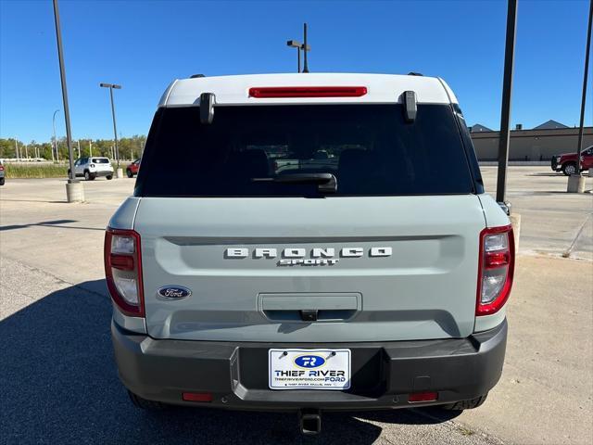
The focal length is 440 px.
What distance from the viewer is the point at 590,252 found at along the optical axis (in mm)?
7277

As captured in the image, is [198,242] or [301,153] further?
[301,153]

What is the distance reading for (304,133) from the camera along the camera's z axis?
229 centimetres

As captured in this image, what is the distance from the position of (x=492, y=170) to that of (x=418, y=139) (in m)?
41.8

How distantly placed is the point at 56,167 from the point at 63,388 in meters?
52.8

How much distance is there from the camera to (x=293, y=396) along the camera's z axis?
6.53 feet

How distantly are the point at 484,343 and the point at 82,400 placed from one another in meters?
2.63

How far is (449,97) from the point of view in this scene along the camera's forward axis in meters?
2.29

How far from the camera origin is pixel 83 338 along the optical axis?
4.03 metres

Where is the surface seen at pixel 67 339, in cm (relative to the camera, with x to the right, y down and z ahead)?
(-211, 108, 402)

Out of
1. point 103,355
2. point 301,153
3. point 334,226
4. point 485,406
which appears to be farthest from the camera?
point 103,355

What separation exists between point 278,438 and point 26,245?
7850mm

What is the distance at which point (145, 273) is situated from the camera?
6.68 ft

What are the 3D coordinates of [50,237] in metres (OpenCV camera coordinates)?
(-5.14, 0.32, 9.13)

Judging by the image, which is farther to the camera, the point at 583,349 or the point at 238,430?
the point at 583,349

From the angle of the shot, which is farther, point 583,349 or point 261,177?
point 583,349

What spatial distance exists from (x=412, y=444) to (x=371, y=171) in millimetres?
1605

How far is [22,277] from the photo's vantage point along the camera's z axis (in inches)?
242

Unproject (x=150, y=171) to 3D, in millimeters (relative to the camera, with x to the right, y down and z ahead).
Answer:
(-723, -255, 2164)

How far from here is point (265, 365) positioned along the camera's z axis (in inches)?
78.9

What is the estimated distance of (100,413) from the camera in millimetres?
2855

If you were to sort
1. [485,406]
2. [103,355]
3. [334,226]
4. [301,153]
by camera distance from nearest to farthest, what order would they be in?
[334,226] → [301,153] → [485,406] → [103,355]

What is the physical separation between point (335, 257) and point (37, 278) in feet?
18.5
